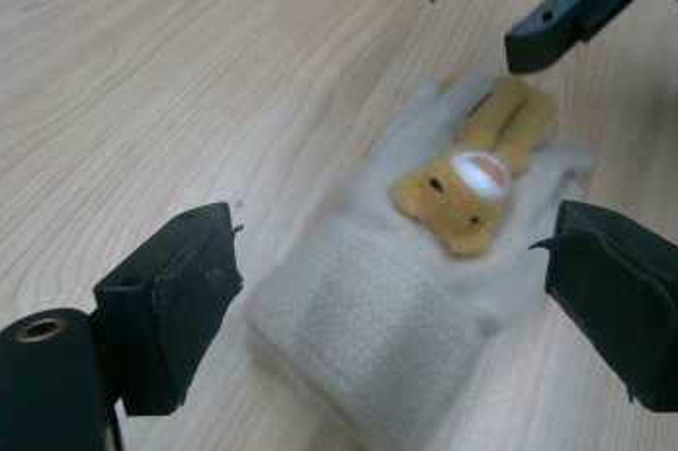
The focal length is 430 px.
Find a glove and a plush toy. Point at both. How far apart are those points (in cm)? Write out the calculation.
Glove: pixel (376, 311), depth ≈ 13.5 cm
Plush toy: pixel (450, 194), depth ≈ 14.7 cm
Difference across the image ≈ 4.6 cm
Depth difference = 14.7 − 13.5 = 1.2 cm
Distance = √(difference across the image² + depth difference²) = √(4.6² + 1.2²) = 4.8 cm
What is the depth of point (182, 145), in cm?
21.1
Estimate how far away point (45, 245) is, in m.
0.176
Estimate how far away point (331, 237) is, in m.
0.149
